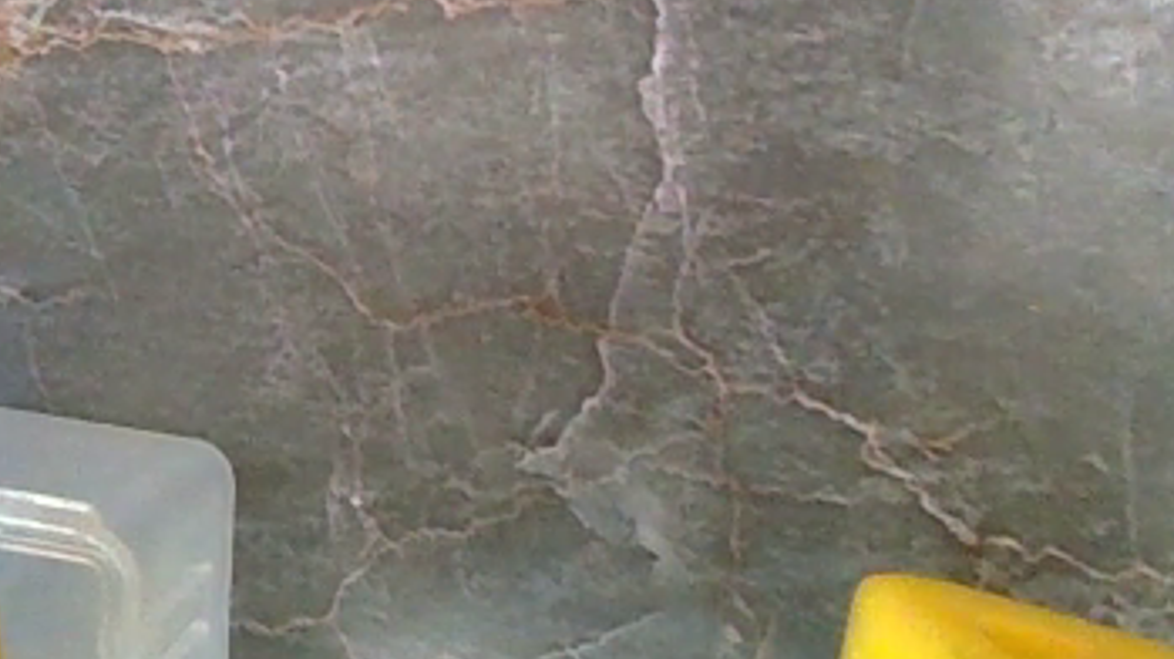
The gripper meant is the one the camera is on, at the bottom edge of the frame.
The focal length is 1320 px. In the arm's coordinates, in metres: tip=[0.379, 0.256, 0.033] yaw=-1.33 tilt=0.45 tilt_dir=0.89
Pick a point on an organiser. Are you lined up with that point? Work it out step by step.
Organiser: at (92, 532)
Spot straight below the gripper: (472, 556)
Error right in the picture ≈ -0.022 m
Error up in the picture ≈ 0.007 m
Picture right, in the arm's axes = (cos(yaw), sin(yaw)) = (cos(-1.33), sin(-1.33)) = (0.238, -0.971)
Picture up, in the arm's axes = (-sin(yaw), cos(yaw)) = (0.971, 0.238)
Move = error right · picture right + error up · picture up = -0.022 · (0.238, -0.971) + 0.007 · (0.971, 0.238) = (0.002, 0.023) m
New position = tip + move = (0.379, 0.256) + (0.002, 0.023) = (0.381, 0.279) m
Distance to move = √(0.002² + 0.023²) = 0.023 m
Lined up (within 0.02 m)? 0.023 ≥ 0.02, so no
